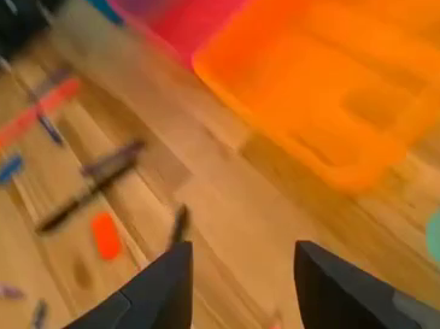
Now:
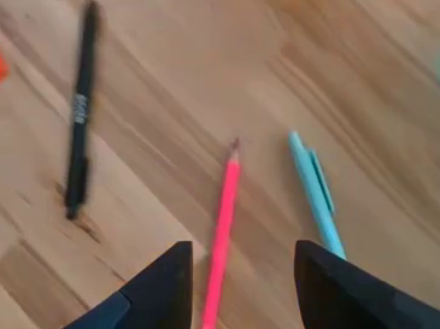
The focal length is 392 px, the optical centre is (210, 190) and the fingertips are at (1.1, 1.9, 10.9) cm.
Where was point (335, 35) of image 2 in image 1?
[355, 236]
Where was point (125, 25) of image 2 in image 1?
[205, 225]
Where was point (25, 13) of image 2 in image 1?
[141, 214]
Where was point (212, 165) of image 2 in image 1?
out of view
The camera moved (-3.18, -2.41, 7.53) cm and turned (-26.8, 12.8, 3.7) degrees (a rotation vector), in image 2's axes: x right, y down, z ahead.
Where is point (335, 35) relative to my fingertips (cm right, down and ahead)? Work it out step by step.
In image 1: (355, 236)
Lens distortion: small
Without the rotation = (355, 236) rotated by (26.8, -12.8, -3.7) degrees = (262, 42)
Disparity in x = 262 - 335 = -73 px
Pixels from centre = 262 - 210 = 52 px
Depth = (focal length × move right - pixels from centre × move ahead) / disparity = (392 × (-3.18) - 52 × 7.53) / (-73) = (-1246.56 - 391.56) / (-73) = -1638.12 / (-73) = 22.4 cm
Right of the camera = (x - centre x) × depth / focal length = (335 - 210) × 22.4 / 392 = 7.1 cm
Down from the camera = (y - centre y) × depth / focal length = (35 - 190) × 22.4 / 392 = -8.9 cm
Offset = (right, down, depth) - fingertips = (7.1, -8.9, 22.4) - (1.1, 1.9, 10.9) = (6.0, -10.8, 11.5) cm
Between the fingers? no
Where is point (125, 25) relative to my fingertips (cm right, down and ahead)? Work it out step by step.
In image 1: (205, 225)
Lens distortion: small
Without the rotation = (205, 225) rotated by (26.8, -12.8, -3.7) degrees = (106, 35)
Disparity in x = 106 - 125 = -19 px
Pixels from centre = 106 - 210 = -104 px
Depth = (focal length × move right - pixels from centre × move ahead) / disparity = (392 × (-3.18) - (-104) × 7.53) / (-19) = (-1246.56 - (-783.12)) / (-19) = -463.44 / (-19) = 24.4 cm
Right of the camera = (x - centre x) × depth / focal length = (125 - 210) × 24.4 / 392 = -5.3 cm
Down from the camera = (y - centre y) × depth / focal length = (25 - 190) × 24.4 / 392 = -10.3 cm
Offset = (right, down, depth) - fingertips = (-5.3, -10.3, 24.4) - (1.1, 1.9, 10.9) = (-6.4, -12.2, 13.5) cm
Between the fingers? no
